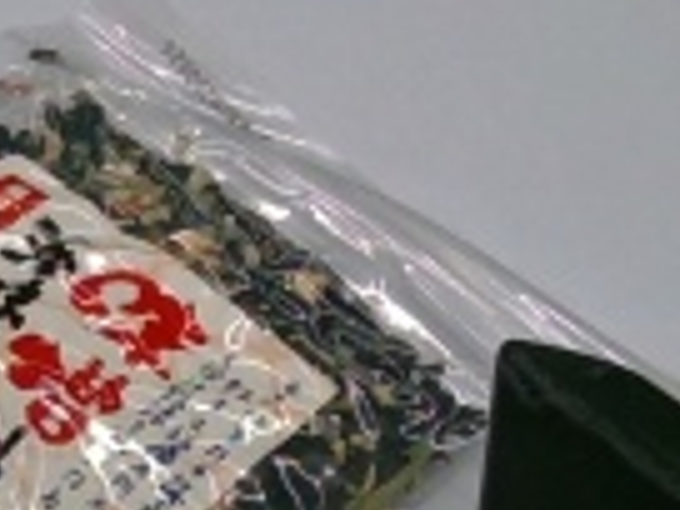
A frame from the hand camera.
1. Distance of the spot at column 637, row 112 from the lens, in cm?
35.2 cm
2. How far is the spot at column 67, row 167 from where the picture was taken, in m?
0.261 m
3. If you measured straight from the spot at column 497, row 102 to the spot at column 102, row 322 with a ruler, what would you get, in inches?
6.2 in
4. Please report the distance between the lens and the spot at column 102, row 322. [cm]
22.6 cm
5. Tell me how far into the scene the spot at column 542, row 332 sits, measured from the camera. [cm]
26.6 cm
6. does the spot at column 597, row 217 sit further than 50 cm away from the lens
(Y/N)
N
